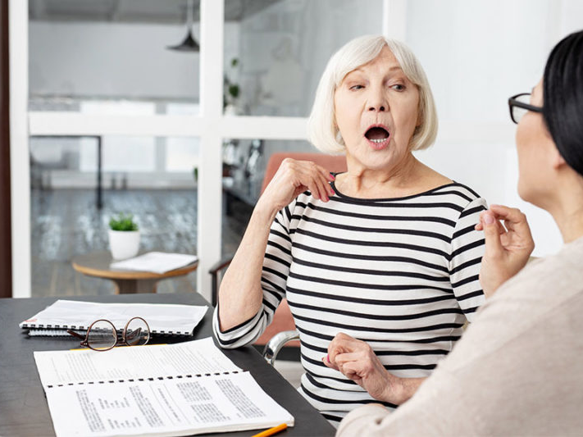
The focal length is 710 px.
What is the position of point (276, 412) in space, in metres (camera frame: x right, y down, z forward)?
(-0.02, 0.29, 1.05)

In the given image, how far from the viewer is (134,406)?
1044 millimetres

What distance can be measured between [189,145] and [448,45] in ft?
4.58

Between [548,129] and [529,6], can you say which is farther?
[529,6]

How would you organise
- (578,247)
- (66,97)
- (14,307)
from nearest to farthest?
(578,247) → (14,307) → (66,97)

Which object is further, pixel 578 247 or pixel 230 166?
pixel 230 166

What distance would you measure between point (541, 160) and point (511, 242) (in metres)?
0.46

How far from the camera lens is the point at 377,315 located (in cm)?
145

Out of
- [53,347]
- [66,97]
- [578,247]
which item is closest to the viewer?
[578,247]

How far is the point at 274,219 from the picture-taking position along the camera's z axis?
1.62 meters

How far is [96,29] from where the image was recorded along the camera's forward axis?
325cm

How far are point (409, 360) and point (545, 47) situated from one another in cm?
257

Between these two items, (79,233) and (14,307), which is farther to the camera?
(79,233)

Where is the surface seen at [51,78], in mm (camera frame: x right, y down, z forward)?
(-1080, -630, 3170)

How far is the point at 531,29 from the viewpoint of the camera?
353 cm

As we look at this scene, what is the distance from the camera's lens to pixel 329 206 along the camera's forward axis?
1.60 m

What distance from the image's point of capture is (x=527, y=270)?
0.79 meters

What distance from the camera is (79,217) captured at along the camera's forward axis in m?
3.40

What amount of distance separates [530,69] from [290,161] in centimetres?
242

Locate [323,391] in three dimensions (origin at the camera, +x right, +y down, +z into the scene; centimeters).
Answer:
(7, 37, 150)

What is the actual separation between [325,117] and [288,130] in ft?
5.45

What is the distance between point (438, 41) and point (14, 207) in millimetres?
2167

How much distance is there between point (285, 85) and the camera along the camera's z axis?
3394mm
